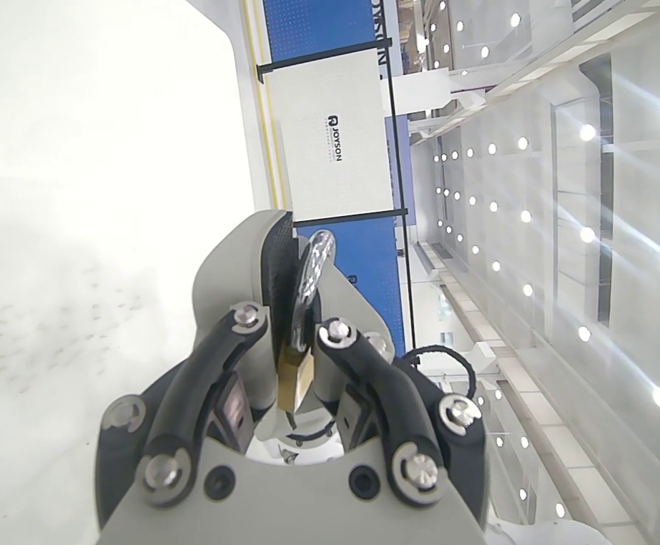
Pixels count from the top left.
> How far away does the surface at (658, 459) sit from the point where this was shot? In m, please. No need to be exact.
3.7
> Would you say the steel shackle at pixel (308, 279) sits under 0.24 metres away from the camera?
yes
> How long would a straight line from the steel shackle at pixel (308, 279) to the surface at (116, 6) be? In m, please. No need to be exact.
0.4
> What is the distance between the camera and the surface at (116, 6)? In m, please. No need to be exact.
0.3
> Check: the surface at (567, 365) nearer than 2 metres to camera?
no
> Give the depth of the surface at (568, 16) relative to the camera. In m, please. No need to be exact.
3.7
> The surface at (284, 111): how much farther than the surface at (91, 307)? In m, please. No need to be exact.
2.7
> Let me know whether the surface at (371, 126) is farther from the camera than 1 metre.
yes
